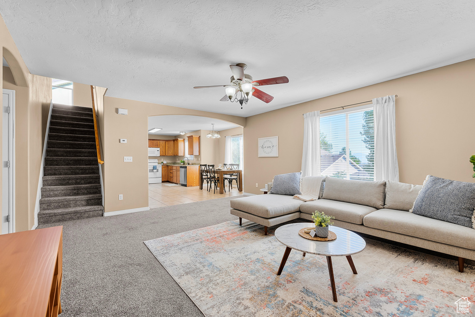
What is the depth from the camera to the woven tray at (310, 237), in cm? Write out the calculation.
Edges: (298, 233), (336, 237)
Real size across the line of sight ~ 38.1 cm
Size in pixels = sqrt((336 - 298)**2 + (237 - 233)**2) = 38 px
Focal length ~ 220 px
Depth = focal length * real size / size in pixels = 220 * 38.1 / 38 = 220.6 cm
